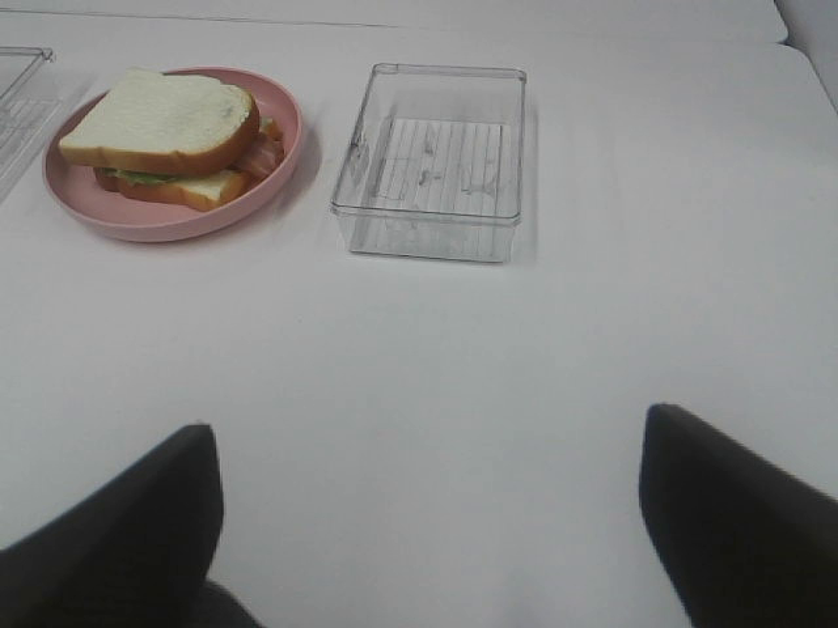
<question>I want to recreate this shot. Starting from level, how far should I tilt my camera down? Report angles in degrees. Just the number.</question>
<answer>52</answer>
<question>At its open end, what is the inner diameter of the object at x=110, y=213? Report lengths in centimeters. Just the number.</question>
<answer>20</answer>
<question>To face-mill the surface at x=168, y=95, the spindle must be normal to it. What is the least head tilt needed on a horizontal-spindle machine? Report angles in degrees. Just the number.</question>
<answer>89</answer>
